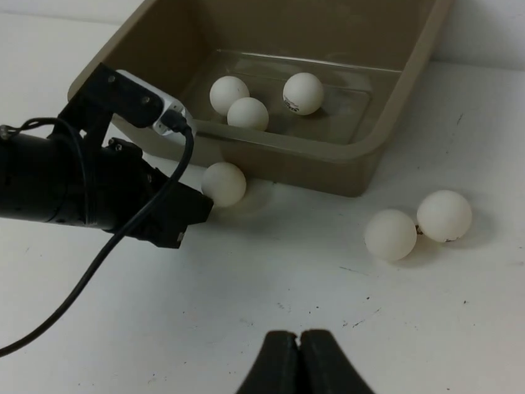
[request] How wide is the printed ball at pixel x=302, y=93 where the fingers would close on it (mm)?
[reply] About 40 mm
